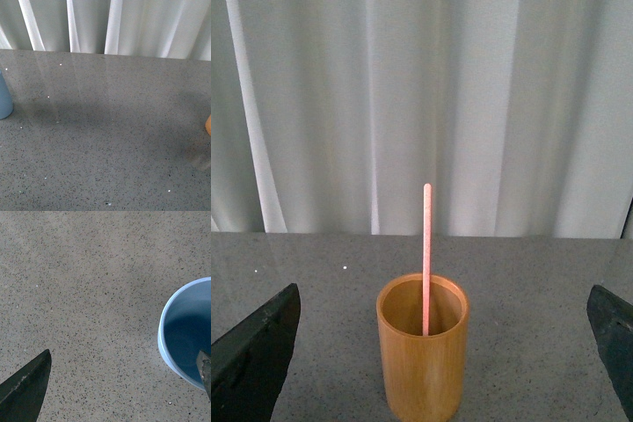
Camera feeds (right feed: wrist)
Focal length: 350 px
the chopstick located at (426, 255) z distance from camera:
13.4 inches
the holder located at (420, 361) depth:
11.5 inches
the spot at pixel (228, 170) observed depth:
23.6 inches
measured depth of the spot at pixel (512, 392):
15.0 inches
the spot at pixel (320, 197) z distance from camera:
25.0 inches
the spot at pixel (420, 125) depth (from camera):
21.7 inches
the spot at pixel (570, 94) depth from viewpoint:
21.3 inches
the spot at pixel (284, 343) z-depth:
3.4 inches
